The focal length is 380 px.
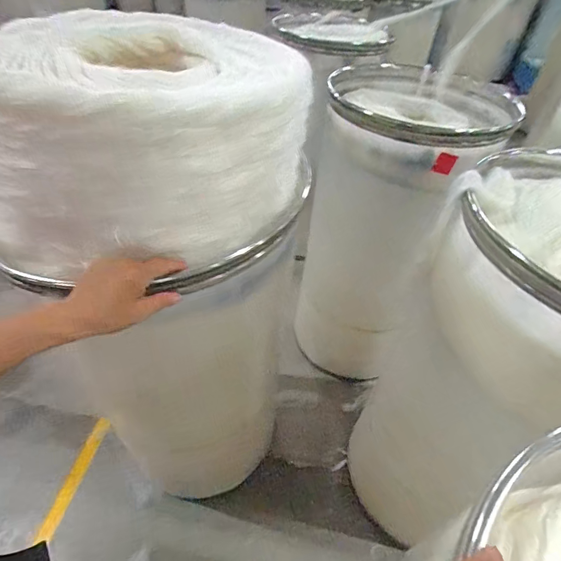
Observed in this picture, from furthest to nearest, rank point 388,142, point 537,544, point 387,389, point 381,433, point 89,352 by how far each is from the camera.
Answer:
point 387,389 → point 89,352 → point 381,433 → point 388,142 → point 537,544

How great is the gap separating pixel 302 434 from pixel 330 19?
1997mm

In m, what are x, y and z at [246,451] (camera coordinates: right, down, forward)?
(-0.116, 0.582, 1.287)

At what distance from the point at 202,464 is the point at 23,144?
1172 millimetres

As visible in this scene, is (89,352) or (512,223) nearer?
(512,223)

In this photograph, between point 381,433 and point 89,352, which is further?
point 89,352

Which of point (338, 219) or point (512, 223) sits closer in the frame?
point (512, 223)

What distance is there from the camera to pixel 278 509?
1239 millimetres

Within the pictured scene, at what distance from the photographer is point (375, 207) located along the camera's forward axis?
123.4 centimetres

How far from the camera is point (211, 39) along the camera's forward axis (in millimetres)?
649

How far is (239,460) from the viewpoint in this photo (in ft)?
4.194

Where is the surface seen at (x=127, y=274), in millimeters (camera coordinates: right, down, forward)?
(-168, -7, 416)

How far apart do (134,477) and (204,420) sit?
0.286 m

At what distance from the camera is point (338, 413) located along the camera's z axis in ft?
4.810

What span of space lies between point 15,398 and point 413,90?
1.826 meters

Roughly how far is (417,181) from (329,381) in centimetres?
87.3

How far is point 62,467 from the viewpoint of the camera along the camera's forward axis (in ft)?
4.568

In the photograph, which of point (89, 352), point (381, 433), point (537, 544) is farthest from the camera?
point (89, 352)

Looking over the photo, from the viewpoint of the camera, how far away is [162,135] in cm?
38.0

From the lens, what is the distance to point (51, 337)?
378 mm

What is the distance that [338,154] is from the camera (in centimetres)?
112.7

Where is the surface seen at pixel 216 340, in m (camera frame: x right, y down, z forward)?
(-0.235, 0.218, 1.383)

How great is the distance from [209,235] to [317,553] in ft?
3.697
